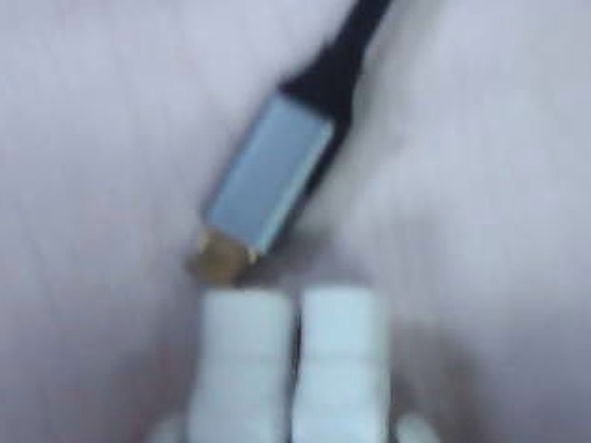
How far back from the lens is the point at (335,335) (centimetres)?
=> approx. 10.4 centimetres
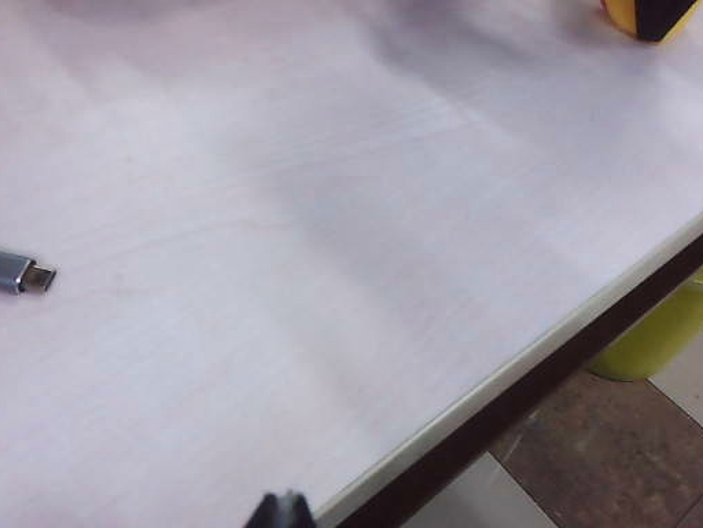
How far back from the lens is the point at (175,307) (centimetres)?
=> approx. 18.7 centimetres
